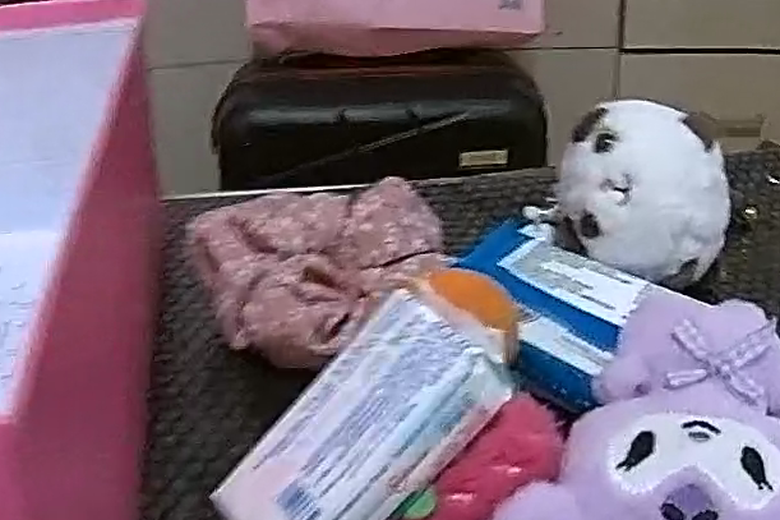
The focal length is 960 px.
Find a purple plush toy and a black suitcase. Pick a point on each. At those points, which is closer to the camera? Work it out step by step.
Purple plush toy: at (724, 358), depth ≈ 25.8 cm
Black suitcase: at (299, 122), depth ≈ 95.5 cm
Depths: 25.8 < 95.5
Answer: purple plush toy
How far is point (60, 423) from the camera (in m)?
0.177
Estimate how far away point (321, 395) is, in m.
0.259
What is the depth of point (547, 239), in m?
0.395
